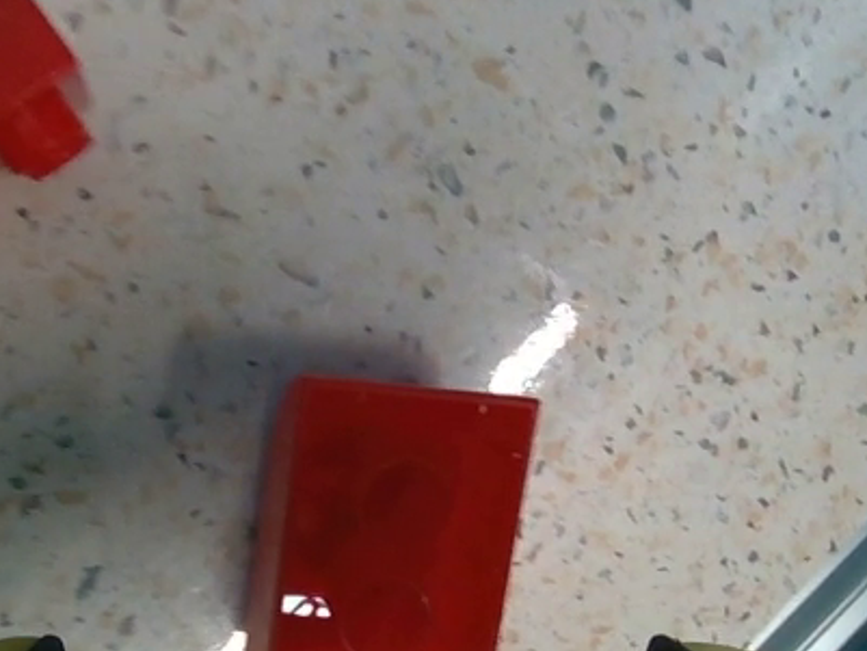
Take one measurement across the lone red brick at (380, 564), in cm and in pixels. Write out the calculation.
Physical size ≈ 3.6 cm
Endpoints: (254, 548), (507, 581)
Apparent size = √((507 − 254)² + (581 − 548)²) = 255 px
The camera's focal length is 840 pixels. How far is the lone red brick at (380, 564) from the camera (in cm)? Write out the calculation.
Distance from the camera = focal length × physical size ÷ apparent size = 840 × 3.6 ÷ 255 = 11.9 cm
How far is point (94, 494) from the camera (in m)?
0.12
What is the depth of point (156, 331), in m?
0.12
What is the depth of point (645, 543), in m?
0.14
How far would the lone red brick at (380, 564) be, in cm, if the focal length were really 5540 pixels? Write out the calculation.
Distance from the camera = focal length × physical size ÷ apparent size = 5540 × 3.6 ÷ 255 = 78.2 cm
